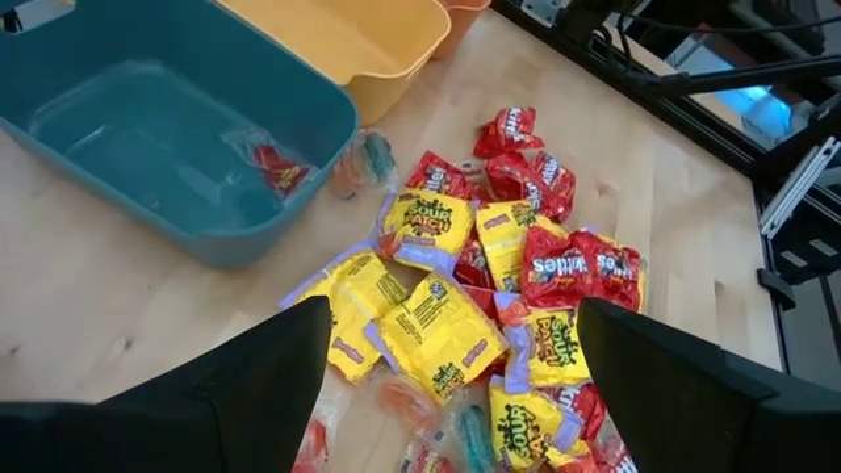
The vertical direction in the picture that takes the candy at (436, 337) to the red sweet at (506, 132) is up.
Pushing the candy to the red sweet moves it, in depth from the camera, farther
the on-screen vertical direction for getting the candy to the teal bin at (138, 76) is up
direction to move the teal bin at (138, 76) to reach the candy, left or right: right
To reach the teal bin at (138, 76), the red sweet would have to move horizontally in the image, toward the left.
